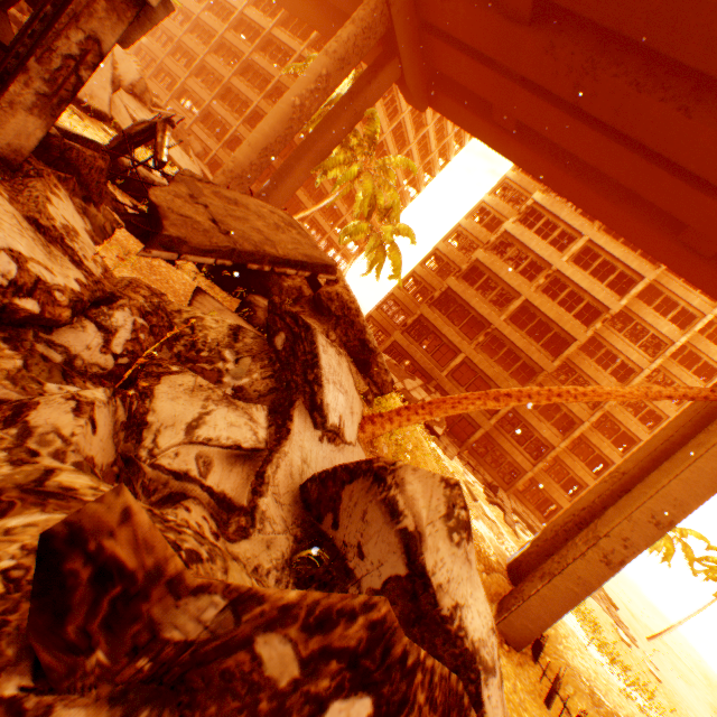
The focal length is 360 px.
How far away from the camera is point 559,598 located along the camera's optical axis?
12.1 meters

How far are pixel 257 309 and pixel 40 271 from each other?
438cm

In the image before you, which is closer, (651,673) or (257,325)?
(257,325)

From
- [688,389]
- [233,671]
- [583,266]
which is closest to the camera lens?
[233,671]

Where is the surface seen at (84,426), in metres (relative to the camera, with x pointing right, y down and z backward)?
(-1.52, 0.38, -1.99)

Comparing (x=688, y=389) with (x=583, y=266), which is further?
(x=583, y=266)

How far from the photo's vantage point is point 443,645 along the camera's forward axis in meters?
2.44

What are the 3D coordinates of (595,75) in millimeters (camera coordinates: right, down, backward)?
(9475, -11312, -14336)

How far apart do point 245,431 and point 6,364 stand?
1549mm

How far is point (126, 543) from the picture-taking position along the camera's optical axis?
0.87 metres

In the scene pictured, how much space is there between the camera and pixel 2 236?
2.25 meters

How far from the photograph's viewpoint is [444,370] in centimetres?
2767

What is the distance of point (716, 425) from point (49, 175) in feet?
59.3

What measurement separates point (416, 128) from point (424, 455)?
1902 inches

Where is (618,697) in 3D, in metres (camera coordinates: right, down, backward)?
(9.57, 12.45, -13.17)

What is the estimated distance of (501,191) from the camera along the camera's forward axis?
33.7 metres

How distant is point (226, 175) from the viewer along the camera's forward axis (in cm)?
1938

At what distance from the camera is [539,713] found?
1067 cm

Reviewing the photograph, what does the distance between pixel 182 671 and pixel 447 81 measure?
29.3 metres

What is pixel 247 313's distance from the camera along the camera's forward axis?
22.4 feet

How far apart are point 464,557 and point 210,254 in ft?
16.7

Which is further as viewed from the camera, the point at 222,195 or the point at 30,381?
the point at 222,195

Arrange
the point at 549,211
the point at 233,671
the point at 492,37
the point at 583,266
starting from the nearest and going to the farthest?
the point at 233,671, the point at 492,37, the point at 549,211, the point at 583,266
